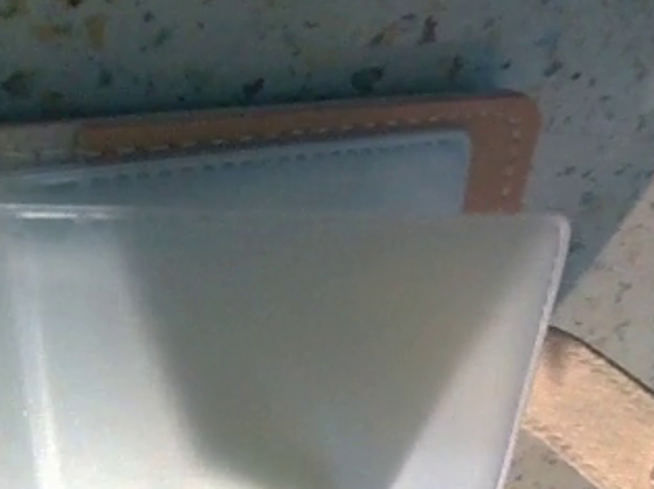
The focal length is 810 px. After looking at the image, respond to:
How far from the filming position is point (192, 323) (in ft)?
0.298

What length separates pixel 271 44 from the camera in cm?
9.0

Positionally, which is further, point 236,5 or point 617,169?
point 617,169

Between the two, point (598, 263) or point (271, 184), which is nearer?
point (271, 184)

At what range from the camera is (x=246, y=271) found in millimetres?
91

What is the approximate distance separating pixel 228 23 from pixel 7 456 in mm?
50

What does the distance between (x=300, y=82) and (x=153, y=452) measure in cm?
4.5

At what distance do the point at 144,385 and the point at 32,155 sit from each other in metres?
0.028

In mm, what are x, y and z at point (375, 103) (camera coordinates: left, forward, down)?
(-6, 95, -17)

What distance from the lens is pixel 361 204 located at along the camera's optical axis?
98 millimetres

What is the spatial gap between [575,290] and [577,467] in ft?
0.104

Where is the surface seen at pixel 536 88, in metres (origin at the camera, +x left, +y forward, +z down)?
(-0.030, 0.114, -0.023)

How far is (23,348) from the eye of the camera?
8.4 centimetres

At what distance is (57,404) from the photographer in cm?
8.8

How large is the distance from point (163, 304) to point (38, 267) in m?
0.013

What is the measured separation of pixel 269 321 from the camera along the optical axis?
0.312ft

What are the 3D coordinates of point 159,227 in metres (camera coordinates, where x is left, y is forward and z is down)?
(0.016, 0.085, -0.002)

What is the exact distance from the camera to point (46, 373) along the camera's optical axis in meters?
0.086

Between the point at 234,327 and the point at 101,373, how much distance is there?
0.014 m

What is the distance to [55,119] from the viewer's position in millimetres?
80

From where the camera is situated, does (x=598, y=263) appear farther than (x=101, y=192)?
Yes
